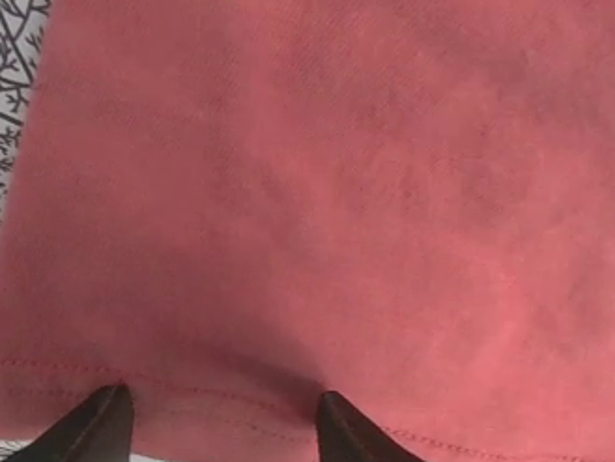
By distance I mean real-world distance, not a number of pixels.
- point column 300, row 440 ↔ point column 283, row 406 distance: 1.0 centimeters
- camera range to point column 300, row 440: 15.5 centimeters
- range to point column 473, row 393: 15.5 centimeters
